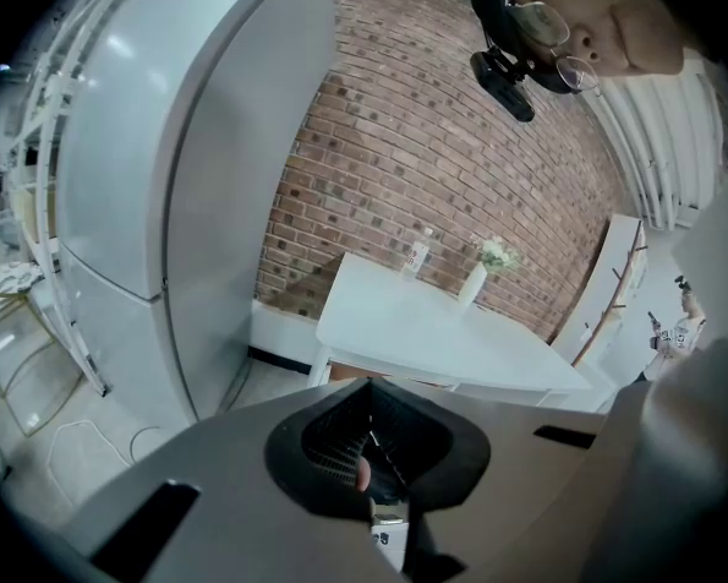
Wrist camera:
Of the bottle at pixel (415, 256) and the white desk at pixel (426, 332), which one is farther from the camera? The bottle.
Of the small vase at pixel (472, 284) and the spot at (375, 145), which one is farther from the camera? The small vase at pixel (472, 284).
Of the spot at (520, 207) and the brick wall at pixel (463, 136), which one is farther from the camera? The spot at (520, 207).
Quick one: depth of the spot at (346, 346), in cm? Approx. 25.6 centimetres.
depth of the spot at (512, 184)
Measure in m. Approx. 0.690 metres.
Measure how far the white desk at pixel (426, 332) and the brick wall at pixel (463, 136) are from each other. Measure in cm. Approx. 85.3 centimetres.
